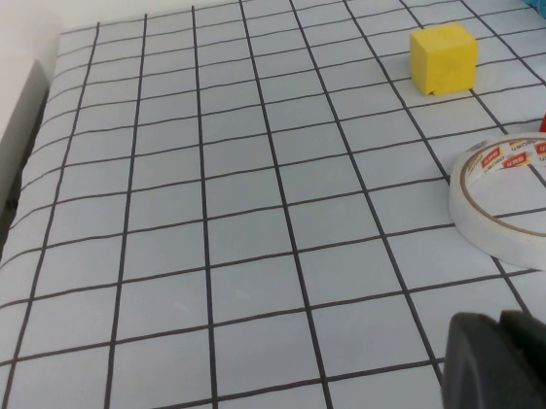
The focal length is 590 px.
(1) is the point at [135, 326] more distant from the lens than the point at [264, 129]
Solution: no
(2) What's the camera's distance to the point at [342, 206] (cm)?
Solution: 36.1
(3) Need the camera-distance difference: the point at [79, 227] minus the point at [221, 294]. [cm]
Solution: 5.9
(4) The point at [426, 299] and the point at [505, 348]: which is further from the camera?
Solution: point at [426, 299]
(5) what is distance between the point at [221, 294] and the point at [135, 326]
[cm]
Solution: 4.7
(6) how far apart the point at [264, 129] and the point at [79, 227]
[cm]
Solution: 15.0
